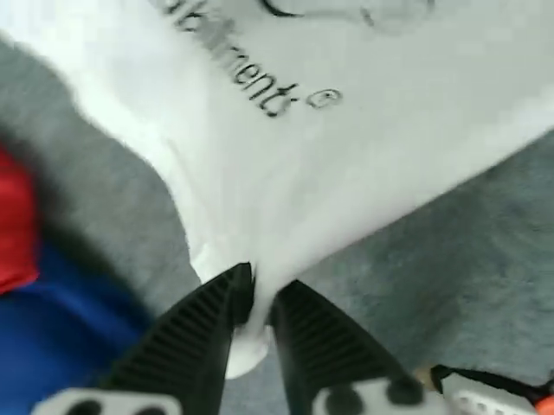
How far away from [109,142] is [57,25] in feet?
0.200

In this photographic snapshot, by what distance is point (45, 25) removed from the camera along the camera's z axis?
0.195 metres

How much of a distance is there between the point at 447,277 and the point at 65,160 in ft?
0.736

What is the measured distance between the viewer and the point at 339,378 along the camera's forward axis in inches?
3.28

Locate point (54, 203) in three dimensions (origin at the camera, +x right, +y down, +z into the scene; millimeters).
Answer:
(-127, -3, 226)

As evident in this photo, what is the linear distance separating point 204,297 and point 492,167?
16.8cm

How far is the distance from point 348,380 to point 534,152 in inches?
6.97

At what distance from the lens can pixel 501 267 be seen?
0.218 m

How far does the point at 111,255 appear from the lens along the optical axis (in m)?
0.233

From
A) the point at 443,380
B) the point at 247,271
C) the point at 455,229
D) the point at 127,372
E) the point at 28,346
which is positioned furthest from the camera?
the point at 443,380

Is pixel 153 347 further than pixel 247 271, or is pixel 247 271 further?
pixel 247 271

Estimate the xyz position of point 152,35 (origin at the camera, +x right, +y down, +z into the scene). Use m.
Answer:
(-0.061, -0.085, 0.194)

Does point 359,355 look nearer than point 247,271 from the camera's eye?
Yes

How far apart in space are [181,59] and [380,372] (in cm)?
17.1

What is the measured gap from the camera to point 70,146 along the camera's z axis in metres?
0.216

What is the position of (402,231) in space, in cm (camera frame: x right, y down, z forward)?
(7.0, 1.3, 21.6)

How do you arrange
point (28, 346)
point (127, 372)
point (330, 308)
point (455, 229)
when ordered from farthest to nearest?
1. point (455, 229)
2. point (28, 346)
3. point (330, 308)
4. point (127, 372)

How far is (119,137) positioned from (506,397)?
265 millimetres

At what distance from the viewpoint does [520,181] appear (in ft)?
0.668

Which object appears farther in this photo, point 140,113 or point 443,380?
point 443,380

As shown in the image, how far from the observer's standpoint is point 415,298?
0.227m

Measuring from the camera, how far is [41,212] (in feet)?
0.749

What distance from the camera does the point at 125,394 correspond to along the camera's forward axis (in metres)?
0.076
